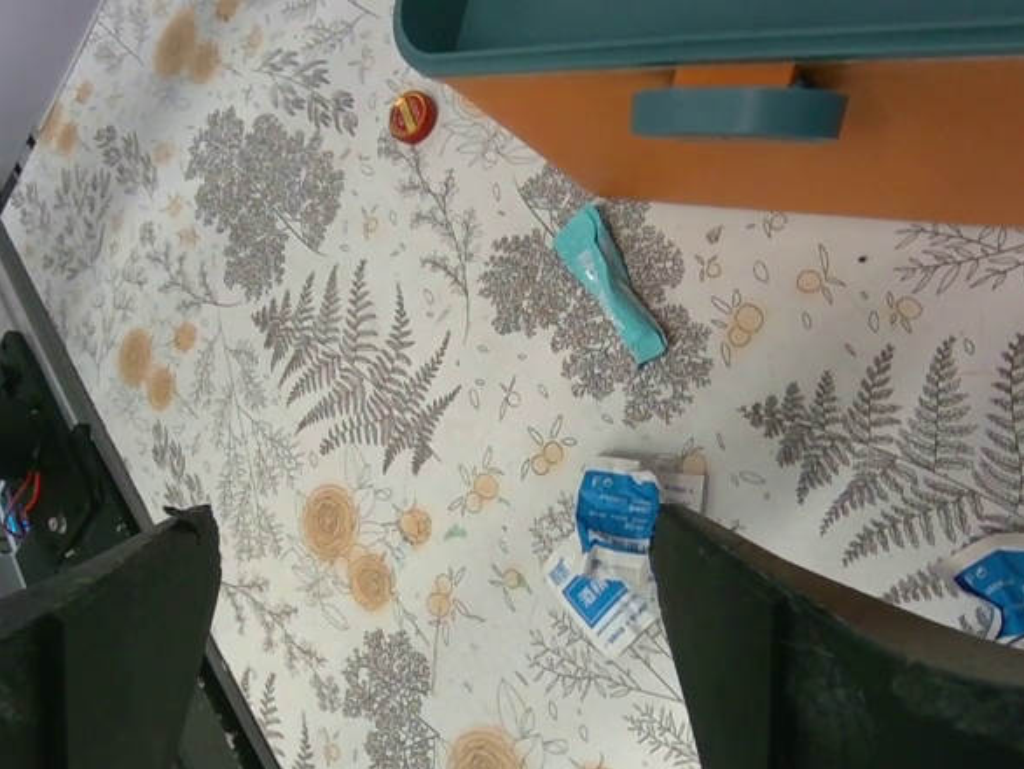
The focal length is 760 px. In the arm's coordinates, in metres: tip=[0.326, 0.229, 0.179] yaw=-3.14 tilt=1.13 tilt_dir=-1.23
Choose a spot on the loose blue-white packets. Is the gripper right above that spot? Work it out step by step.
Loose blue-white packets: pixel (614, 502)
Where the gripper would land: (700, 527)
Error right in the image ≈ -0.029 m
Error up in the image ≈ 0.010 m
Image right, in the arm's axes = (cos(yaw), sin(yaw)) = (cos(-3.14), sin(-3.14)) = (-1.000, -0.002)
Image up, in the arm's axes = (-sin(yaw), cos(yaw)) = (0.002, -1.000)
Move = error right · image right + error up · image up = -0.029 · (-1.000, -0.002) + 0.010 · (0.002, -1.000) = (0.029, -0.010) m
Target = tip + move = (0.326, 0.229) + (0.029, -0.010) = (0.355, 0.219) m
Length of the move = √(0.029² + (-0.010)²) = 0.031 m
Lined up (within 0.02 m)? 0.031 ≥ 0.02, so no
